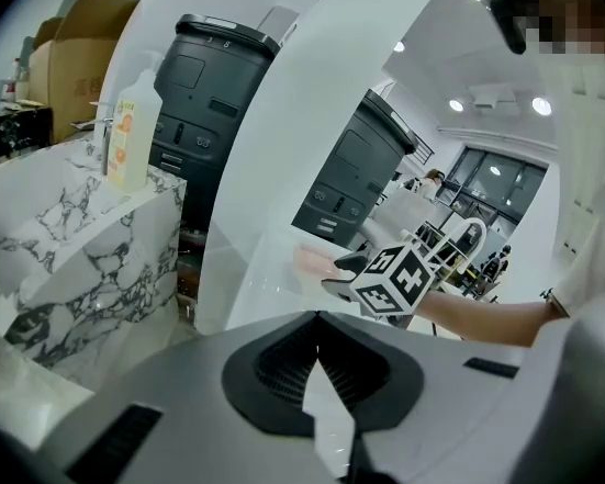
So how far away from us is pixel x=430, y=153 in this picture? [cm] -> 487.2 cm
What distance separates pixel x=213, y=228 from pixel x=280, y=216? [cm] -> 20.1 cm
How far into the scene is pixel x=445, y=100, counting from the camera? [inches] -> 124.2 in
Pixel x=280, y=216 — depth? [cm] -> 43.5 cm
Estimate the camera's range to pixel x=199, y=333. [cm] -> 75.8 cm
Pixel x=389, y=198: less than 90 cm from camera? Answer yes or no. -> no
